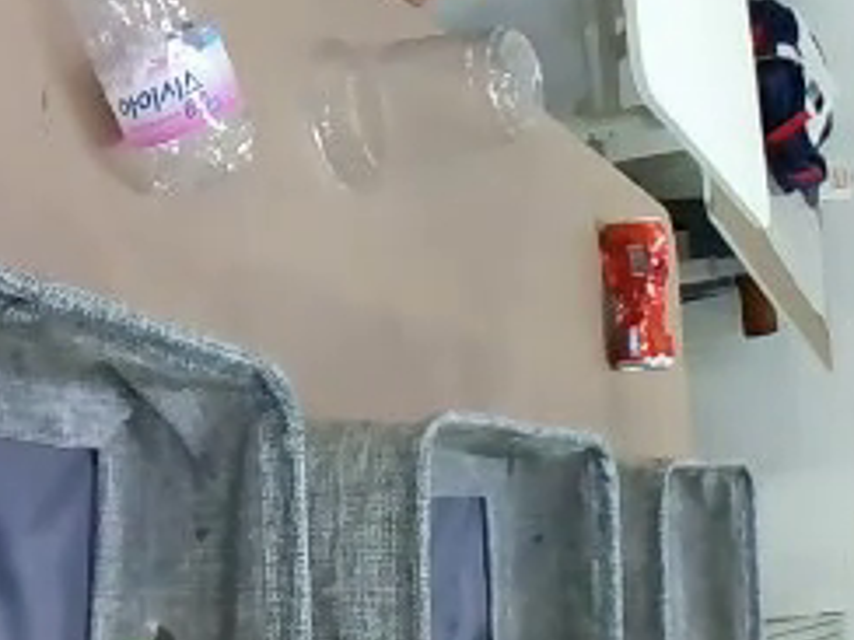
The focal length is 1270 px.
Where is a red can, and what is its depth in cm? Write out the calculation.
Position in the image: (635, 246)
Opposite edges: (637, 222), (637, 368)
Size in pixels = 368 - 222 = 146 px
Actual size ~ 12.5 cm
Depth = focal length * actual size / size in pixels = 1270 * 12.5 / 146 = 108.7 cm
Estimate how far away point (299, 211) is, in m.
0.64
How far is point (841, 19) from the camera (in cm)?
296.7
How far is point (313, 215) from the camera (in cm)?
65.7
